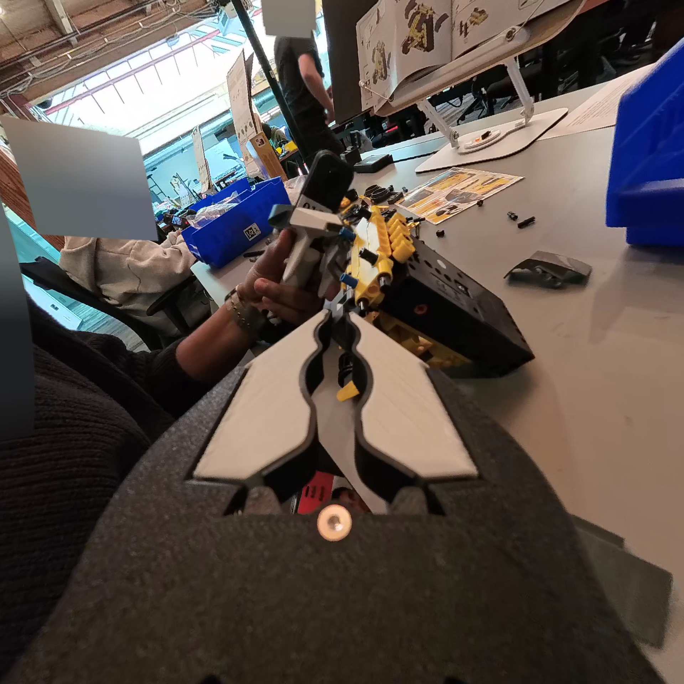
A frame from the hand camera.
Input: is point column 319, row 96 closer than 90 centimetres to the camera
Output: no
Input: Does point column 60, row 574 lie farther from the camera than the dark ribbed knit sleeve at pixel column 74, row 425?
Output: no
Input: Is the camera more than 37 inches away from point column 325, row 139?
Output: yes
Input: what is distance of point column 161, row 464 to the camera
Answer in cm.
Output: I'd say 6.6 centimetres.
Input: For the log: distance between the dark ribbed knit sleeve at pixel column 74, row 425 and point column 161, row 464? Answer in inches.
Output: Around 8.3 inches.
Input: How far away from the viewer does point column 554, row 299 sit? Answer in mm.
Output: Roughly 217 millimetres.
